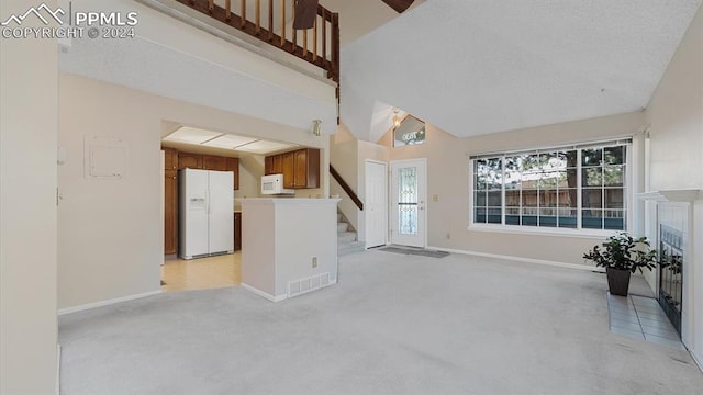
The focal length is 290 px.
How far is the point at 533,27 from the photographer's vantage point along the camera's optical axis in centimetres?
299

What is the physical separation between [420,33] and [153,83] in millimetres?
3147

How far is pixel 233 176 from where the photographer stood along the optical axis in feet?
20.1

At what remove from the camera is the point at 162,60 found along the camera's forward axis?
112 inches

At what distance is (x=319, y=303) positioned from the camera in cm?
311

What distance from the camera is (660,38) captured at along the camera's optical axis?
2.53 meters

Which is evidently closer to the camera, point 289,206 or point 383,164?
point 289,206

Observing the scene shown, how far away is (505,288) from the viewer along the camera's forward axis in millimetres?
3633

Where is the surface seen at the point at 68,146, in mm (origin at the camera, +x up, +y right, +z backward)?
(500, -2769, -2879)

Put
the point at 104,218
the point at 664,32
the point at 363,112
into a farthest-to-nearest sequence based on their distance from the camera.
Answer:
the point at 363,112
the point at 104,218
the point at 664,32

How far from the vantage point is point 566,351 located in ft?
6.93

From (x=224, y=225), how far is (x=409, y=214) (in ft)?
12.9

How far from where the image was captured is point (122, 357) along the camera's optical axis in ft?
6.59

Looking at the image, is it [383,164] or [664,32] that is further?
[383,164]

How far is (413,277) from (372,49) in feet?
10.9

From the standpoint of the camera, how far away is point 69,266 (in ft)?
9.39

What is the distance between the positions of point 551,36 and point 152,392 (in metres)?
4.42

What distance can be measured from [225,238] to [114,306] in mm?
2798

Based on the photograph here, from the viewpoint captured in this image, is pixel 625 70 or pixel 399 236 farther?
pixel 399 236

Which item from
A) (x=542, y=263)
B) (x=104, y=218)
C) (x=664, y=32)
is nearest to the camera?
(x=664, y=32)

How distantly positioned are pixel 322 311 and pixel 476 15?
3468 millimetres

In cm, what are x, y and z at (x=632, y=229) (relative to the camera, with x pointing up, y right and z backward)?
(-47, 403, -422)

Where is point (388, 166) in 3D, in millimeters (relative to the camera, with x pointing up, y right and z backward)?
(746, 877, -7008)
